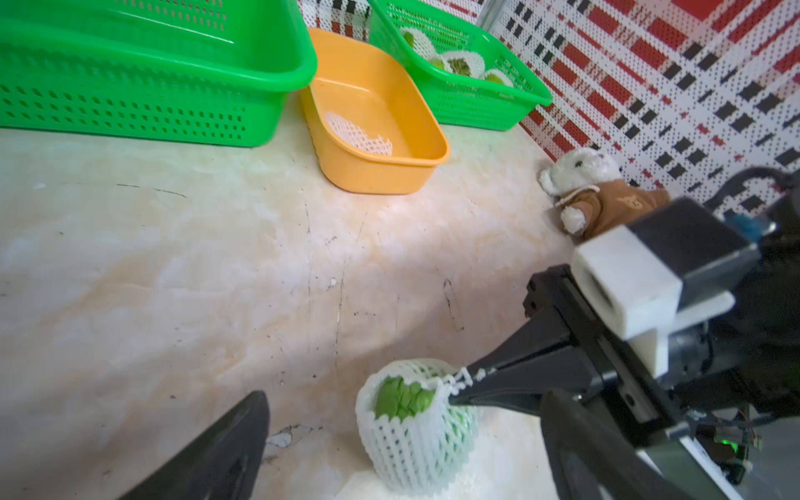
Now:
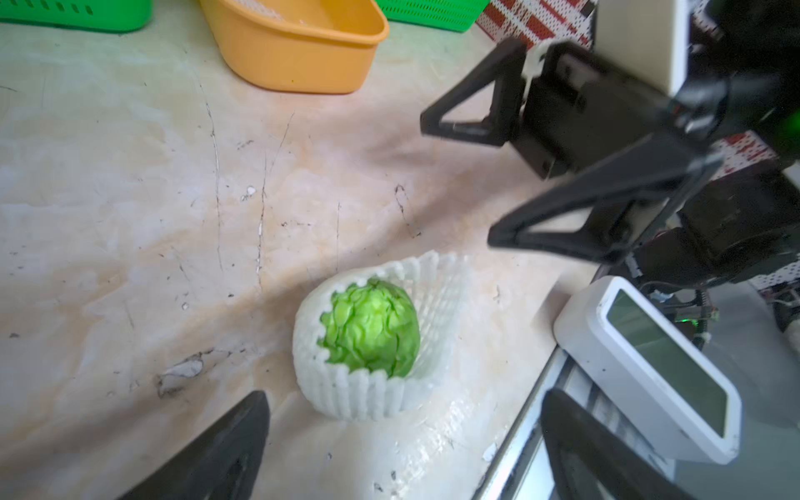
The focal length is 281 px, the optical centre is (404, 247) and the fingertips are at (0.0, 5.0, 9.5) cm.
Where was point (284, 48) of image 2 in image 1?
[368, 169]
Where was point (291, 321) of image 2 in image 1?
[357, 403]
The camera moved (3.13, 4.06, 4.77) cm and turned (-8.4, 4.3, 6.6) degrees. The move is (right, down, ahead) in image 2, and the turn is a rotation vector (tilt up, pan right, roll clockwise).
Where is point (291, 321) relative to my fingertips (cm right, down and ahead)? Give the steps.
In image 1: (357, 403)
Lens distortion: small
Without the rotation = (357, 403) rotated by (8.4, -4.3, -6.6) degrees = (354, 360)
Parallax in x = 354 - 291 = 63 px
Pixels from centre = 354 - 404 = -50 px
Depth = (focal length * move right - pixels from centre * move ahead) / parallax = (281 * 3.13 - (-50) * 4.77) / 63 = (879.53 - (-238.5)) / 63 = 1118.03 / 63 = 17.7 cm
Right of the camera: about -7.1 cm
Down from the camera: about 4.4 cm
Offset = (right, down, depth) - fingertips = (-7.1, 4.4, 17.7) - (0.0, 5.0, 9.5) = (-7.1, -0.6, 8.2) cm
Between the fingers? no
